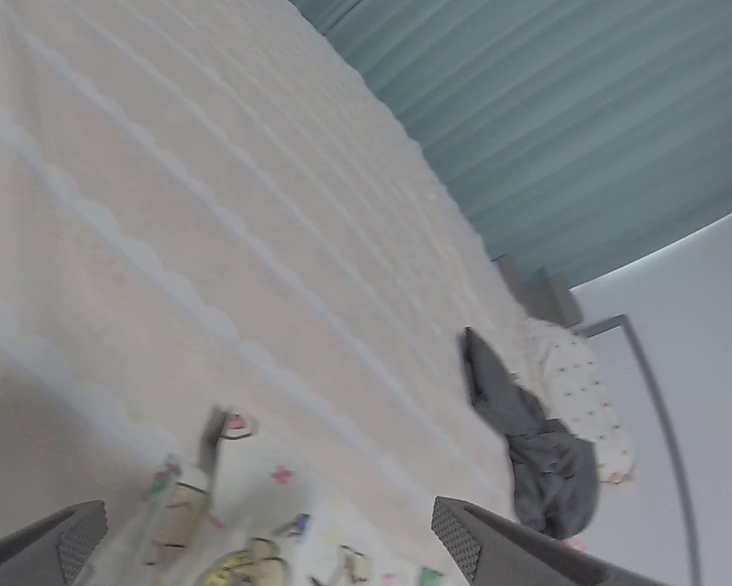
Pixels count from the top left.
Q: How far is pixel (459, 166) from me, looking through this camera? Tell me briefly.
A: In camera coordinates, pixel (459, 166) has a depth of 146.3 centimetres.
Q: What's the camera depth reading for pixel (84, 224)? Tell me briefly.
A: Pixel (84, 224) sits 13.3 centimetres from the camera.
Q: I want to know how far pixel (238, 62) is from the camera. Tell me briefly.
A: Measured from the camera, pixel (238, 62) is 36.4 centimetres away.
Q: I need to know: is pixel (209, 330) over 30 centimetres from the camera?
A: No.
Q: which of pixel (478, 80) and pixel (131, 214) does the camera see from farther away
Answer in a sentence.
A: Depth comparison of pixel (478, 80) and pixel (131, 214): the farther is pixel (478, 80).
Q: Estimate the distance from the camera to pixel (393, 81). Tell me briefly.
A: Measured from the camera, pixel (393, 81) is 123.1 centimetres away.
Q: Measure pixel (459, 166) to pixel (209, 330), straight line. Tell me briefly.
A: Pixel (459, 166) and pixel (209, 330) sit about 148.0 centimetres from each other.
